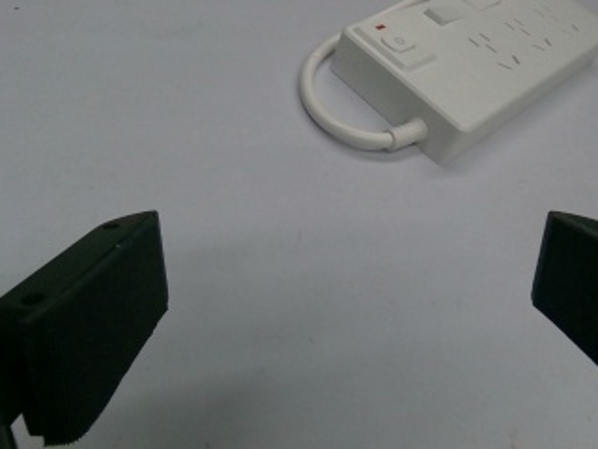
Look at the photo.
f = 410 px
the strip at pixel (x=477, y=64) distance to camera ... 215 mm
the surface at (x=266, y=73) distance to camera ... 214 mm
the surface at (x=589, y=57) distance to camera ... 268 mm
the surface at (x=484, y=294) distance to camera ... 164 mm
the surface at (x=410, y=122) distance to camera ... 195 mm
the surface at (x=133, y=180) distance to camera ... 163 mm
